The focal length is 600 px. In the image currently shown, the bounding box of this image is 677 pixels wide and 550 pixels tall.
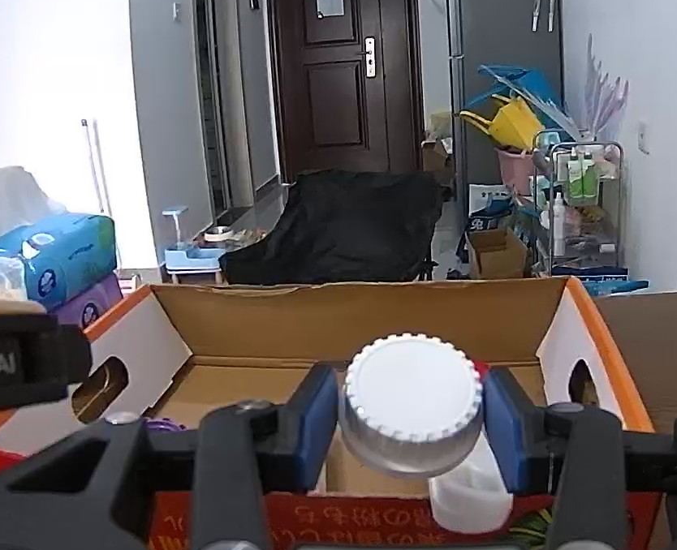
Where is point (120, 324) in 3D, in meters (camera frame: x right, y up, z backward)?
(-0.158, -0.037, -0.418)

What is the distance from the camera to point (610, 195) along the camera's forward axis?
1822mm

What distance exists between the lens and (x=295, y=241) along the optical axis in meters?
1.76

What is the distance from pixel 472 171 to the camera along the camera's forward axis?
2955 mm

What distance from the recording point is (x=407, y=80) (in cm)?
441.8

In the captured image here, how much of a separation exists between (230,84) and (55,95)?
4.888 feet

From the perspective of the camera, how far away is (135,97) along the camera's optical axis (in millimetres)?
2589

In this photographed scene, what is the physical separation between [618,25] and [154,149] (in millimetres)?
2147

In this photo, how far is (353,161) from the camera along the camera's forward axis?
4.73 meters

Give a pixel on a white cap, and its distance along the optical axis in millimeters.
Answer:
(414, 387), 140 millimeters

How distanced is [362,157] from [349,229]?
3.07m

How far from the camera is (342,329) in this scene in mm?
449

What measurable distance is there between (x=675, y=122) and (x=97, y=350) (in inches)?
58.13

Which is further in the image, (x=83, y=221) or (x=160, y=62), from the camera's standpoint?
(x=160, y=62)

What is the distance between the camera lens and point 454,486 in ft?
0.61

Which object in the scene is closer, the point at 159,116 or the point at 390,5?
the point at 159,116

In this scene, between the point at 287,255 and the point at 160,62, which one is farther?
the point at 160,62

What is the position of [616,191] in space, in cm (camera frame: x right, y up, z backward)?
(90.5, 26.7, -181.6)
